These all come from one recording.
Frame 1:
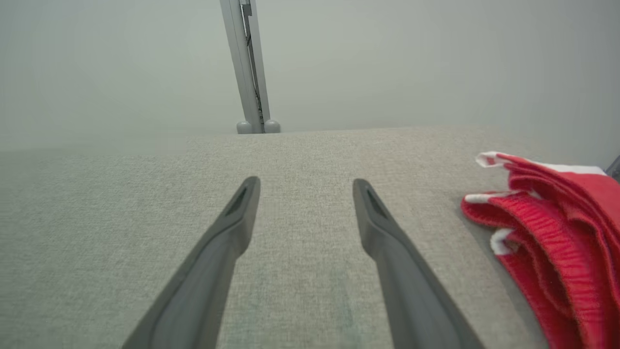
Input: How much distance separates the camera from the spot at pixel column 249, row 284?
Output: 144 millimetres
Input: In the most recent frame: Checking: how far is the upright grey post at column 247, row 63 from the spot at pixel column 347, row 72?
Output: 221 millimetres
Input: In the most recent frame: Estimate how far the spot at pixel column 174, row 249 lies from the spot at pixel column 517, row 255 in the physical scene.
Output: 231 millimetres
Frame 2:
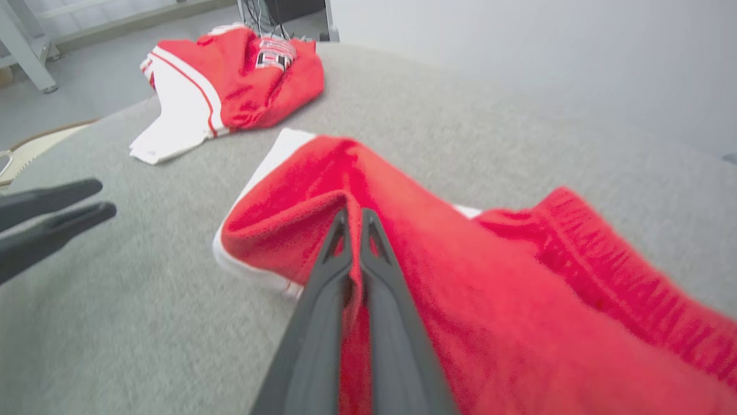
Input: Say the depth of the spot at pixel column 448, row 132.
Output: 251 millimetres
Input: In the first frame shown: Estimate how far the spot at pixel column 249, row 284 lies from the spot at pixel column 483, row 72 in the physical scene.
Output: 627 millimetres
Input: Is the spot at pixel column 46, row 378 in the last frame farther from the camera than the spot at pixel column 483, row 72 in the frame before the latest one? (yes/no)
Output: no
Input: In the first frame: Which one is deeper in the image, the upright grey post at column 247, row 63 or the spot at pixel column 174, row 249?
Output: the upright grey post at column 247, row 63
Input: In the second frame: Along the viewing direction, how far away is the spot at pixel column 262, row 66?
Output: 288 millimetres
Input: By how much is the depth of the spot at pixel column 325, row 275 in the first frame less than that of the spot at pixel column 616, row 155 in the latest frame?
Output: 74 millimetres
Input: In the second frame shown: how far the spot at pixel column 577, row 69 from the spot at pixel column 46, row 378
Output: 703 millimetres
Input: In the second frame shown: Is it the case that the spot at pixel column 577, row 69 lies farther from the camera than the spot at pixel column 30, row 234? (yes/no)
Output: yes
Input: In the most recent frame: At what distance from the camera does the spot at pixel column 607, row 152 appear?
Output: 225 millimetres
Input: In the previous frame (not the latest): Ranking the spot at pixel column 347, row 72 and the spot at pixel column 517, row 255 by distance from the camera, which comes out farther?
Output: the spot at pixel column 347, row 72
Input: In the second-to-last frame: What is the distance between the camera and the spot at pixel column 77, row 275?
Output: 149 millimetres
